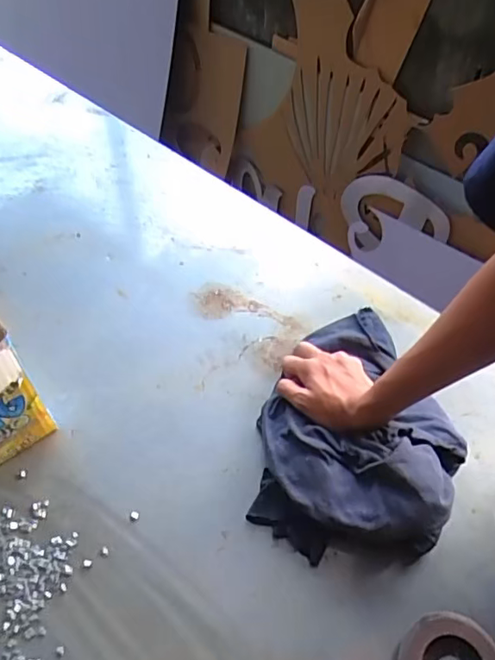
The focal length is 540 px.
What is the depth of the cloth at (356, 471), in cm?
59.2
